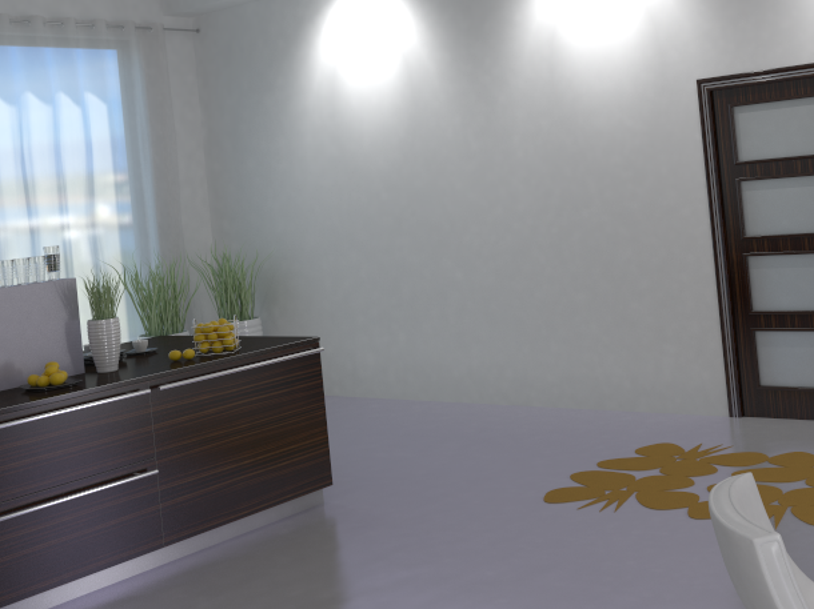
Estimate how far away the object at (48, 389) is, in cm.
514.6
